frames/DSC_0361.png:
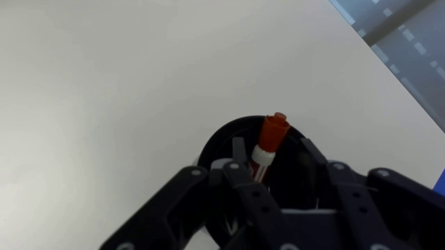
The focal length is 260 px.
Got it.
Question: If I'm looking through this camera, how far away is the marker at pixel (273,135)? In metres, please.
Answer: 0.177 metres

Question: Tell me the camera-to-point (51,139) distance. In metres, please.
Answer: 0.233 metres

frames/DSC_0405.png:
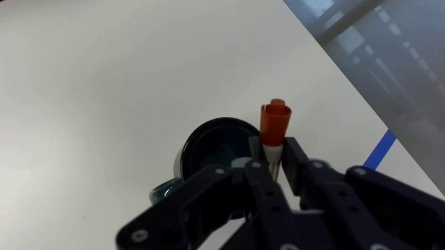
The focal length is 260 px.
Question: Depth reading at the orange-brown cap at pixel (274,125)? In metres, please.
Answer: 0.155 metres

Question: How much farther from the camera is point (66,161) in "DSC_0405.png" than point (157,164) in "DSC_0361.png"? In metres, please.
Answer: 0.042 metres

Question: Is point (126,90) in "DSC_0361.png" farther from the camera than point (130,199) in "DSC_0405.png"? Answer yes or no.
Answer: no

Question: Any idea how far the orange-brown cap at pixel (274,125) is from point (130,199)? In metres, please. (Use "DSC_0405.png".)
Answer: 0.229 metres

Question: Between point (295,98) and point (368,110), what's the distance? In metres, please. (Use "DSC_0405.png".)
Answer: 0.146 metres

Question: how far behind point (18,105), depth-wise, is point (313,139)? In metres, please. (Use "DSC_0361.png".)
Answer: 0.079 metres

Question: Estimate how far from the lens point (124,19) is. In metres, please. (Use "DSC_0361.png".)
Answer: 0.286 metres

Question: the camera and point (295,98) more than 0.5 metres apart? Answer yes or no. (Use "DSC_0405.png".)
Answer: no

